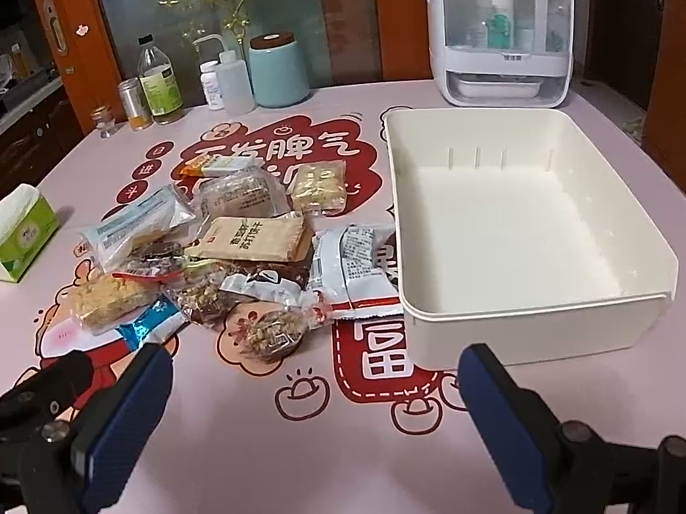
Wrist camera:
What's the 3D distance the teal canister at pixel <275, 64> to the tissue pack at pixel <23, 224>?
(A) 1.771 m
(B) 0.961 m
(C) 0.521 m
C
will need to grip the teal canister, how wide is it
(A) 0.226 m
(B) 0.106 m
B
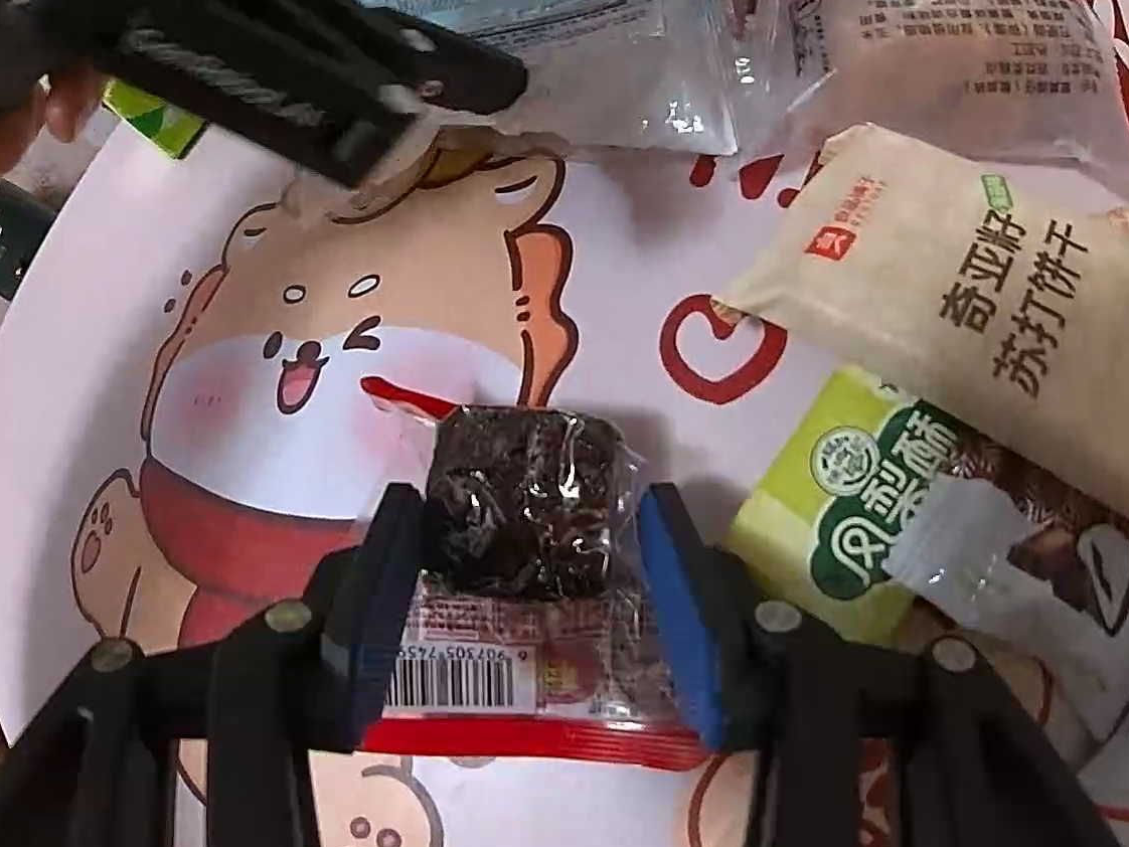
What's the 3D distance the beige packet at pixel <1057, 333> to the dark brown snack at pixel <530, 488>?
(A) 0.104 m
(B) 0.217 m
A
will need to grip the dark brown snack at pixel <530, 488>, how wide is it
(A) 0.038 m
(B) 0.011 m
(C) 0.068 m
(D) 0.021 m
A
